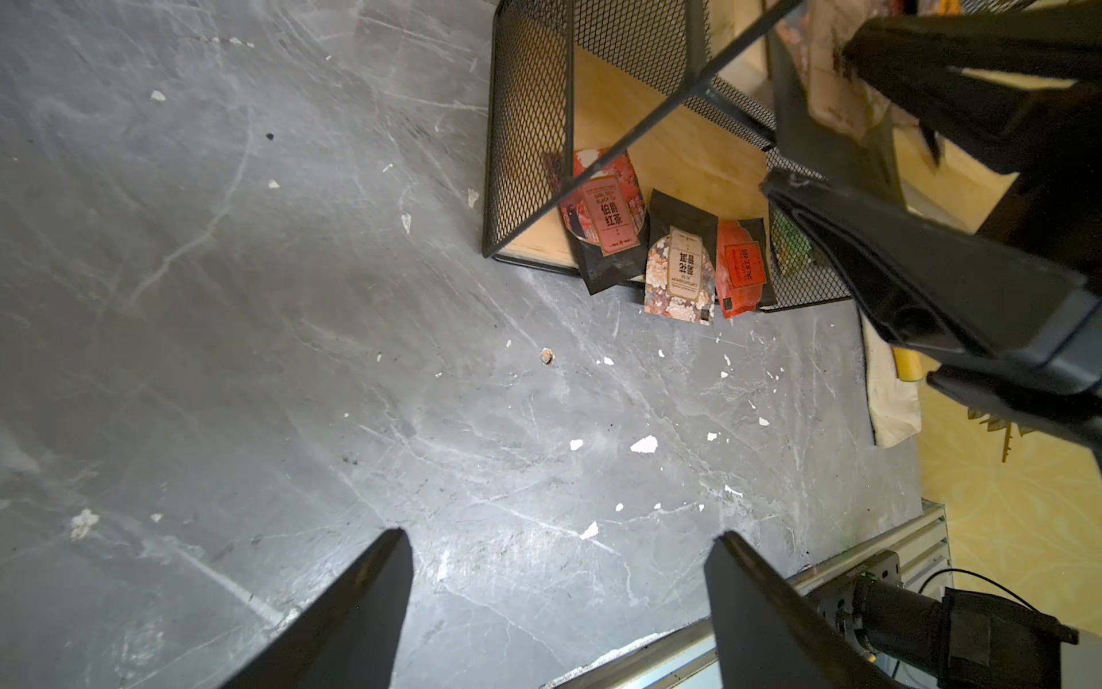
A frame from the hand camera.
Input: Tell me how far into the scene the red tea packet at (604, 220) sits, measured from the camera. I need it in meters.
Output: 0.263
